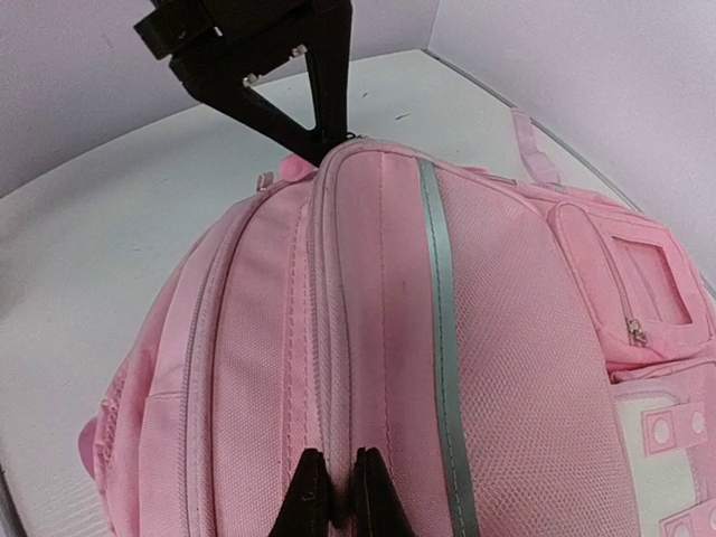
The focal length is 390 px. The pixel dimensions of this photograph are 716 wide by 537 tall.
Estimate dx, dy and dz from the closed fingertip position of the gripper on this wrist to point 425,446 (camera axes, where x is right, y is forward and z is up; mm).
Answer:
(21, 13, -3)

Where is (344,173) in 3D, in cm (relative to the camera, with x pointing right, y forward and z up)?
(-0.2, 15.3, 3.9)

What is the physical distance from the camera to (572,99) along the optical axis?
459 mm

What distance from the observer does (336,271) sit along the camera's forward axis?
11.9cm

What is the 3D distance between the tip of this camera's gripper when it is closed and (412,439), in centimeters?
2.1

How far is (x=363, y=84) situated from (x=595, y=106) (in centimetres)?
33.3

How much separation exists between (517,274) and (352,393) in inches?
4.18

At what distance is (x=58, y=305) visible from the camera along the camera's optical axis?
254 millimetres

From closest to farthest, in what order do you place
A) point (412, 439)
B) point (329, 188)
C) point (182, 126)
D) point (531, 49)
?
point (412, 439)
point (329, 188)
point (182, 126)
point (531, 49)

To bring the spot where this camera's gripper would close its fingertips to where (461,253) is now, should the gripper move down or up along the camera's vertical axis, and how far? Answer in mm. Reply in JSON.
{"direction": "up", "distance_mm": 58}

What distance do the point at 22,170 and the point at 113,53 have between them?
17.4 cm

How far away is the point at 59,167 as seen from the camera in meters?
0.34

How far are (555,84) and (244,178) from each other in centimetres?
46.0

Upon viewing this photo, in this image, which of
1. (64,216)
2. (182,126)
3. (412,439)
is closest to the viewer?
(412,439)

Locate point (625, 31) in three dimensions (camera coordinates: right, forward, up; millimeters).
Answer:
(352, 338, 303)

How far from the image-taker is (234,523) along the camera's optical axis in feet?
0.28

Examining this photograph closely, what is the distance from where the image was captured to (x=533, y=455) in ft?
0.39

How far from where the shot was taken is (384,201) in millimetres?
159

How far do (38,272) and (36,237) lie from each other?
46 mm

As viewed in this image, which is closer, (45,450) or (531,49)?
(45,450)

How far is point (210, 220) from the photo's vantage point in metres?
0.32

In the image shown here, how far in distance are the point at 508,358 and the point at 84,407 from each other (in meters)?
0.27

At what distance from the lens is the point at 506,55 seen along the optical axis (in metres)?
0.51

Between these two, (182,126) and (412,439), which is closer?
(412,439)

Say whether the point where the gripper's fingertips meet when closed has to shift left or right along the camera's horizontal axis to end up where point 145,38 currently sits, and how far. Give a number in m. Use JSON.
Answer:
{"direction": "left", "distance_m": 0.058}

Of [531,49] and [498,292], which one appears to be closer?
[498,292]

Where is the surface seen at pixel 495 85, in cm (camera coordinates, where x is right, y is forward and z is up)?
(24.0, 55.9, 30.4)
